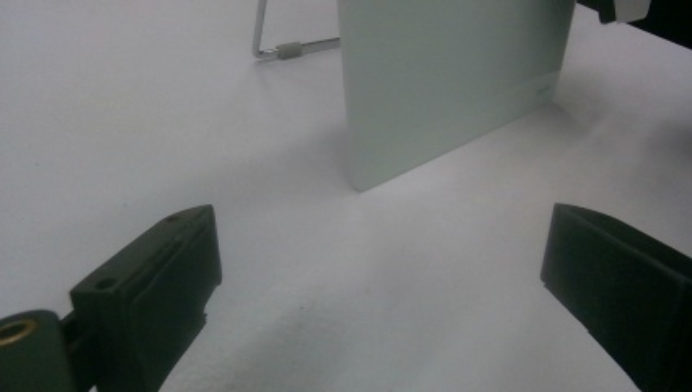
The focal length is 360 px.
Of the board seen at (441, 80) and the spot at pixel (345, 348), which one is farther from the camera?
board seen at (441, 80)
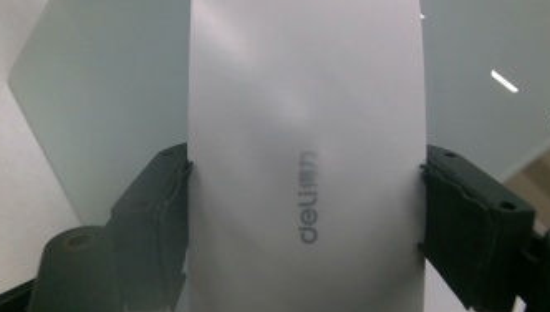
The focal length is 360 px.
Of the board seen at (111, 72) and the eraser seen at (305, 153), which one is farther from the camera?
board
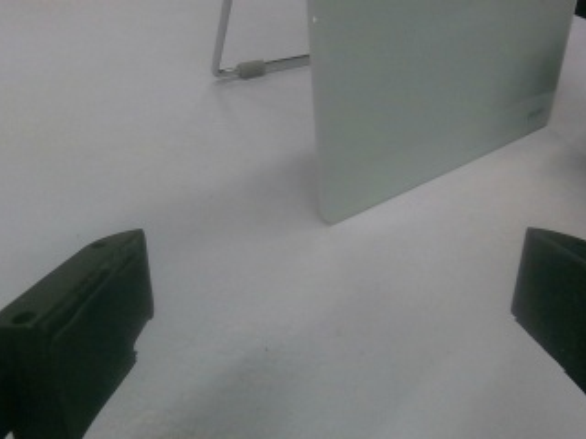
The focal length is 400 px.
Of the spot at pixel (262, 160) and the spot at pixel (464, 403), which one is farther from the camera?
spot at pixel (262, 160)
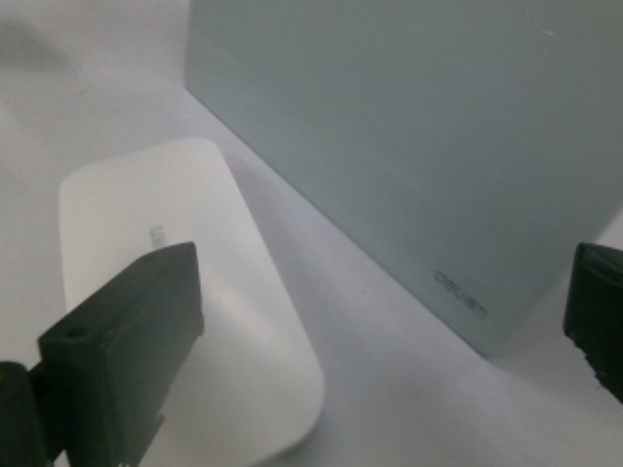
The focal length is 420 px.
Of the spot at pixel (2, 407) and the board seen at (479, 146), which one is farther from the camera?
board seen at (479, 146)
